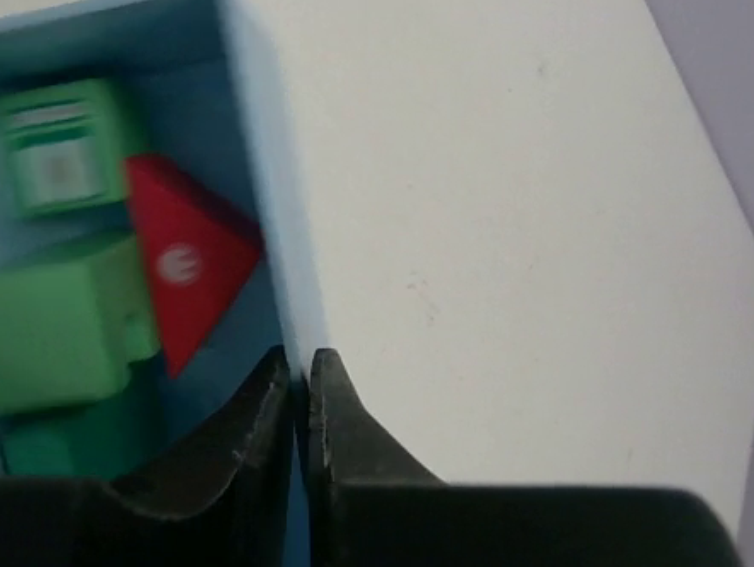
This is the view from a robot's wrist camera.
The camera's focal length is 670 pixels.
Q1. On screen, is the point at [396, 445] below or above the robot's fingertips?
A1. below

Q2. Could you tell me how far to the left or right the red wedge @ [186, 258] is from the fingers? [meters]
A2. left: 0.030

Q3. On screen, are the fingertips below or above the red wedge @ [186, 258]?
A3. below

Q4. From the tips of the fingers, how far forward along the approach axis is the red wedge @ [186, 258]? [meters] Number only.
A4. 0.030

